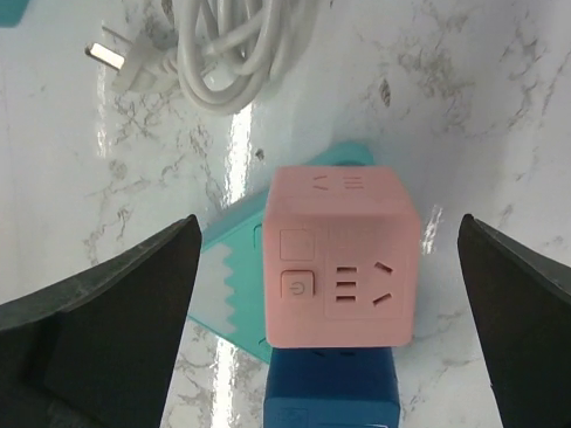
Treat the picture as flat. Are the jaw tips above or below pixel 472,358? above
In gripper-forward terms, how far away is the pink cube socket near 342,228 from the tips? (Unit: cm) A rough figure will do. 1 centimeter
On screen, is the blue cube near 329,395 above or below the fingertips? below
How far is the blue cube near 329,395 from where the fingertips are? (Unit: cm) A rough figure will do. 9 centimeters
